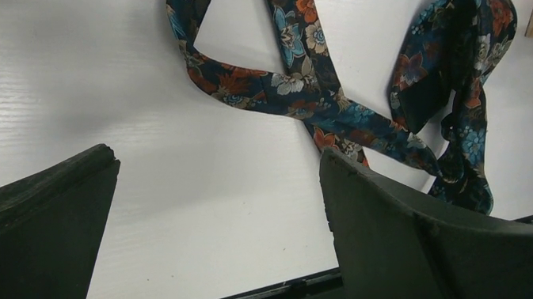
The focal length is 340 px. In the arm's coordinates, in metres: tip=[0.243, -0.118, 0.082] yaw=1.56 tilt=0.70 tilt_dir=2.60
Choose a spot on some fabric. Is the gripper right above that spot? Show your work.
Fabric: pixel (461, 33)
Going straight down, the gripper lands at: (173, 106)
Error right in the image ≈ 0.225 m
Error up in the image ≈ 0.041 m
Image right, in the arm's axes = (cos(yaw), sin(yaw)) = (cos(1.56), sin(1.56)) = (0.011, 1.000)
Image up, in the arm's axes = (-sin(yaw), cos(yaw)) = (-1.000, 0.011)
Move = error right * image right + error up * image up = 0.225 * (0.011, 1.000) + 0.041 * (-1.000, 0.011) = (-0.039, 0.225) m
New position = tip + move = (0.243, -0.118) + (-0.039, 0.225) = (0.204, 0.107) m
Distance to move = sqrt((-0.039)^2 + 0.225^2) = 0.228 m
Lined up (within 0.02 m)? 0.228 >= 0.02, so no
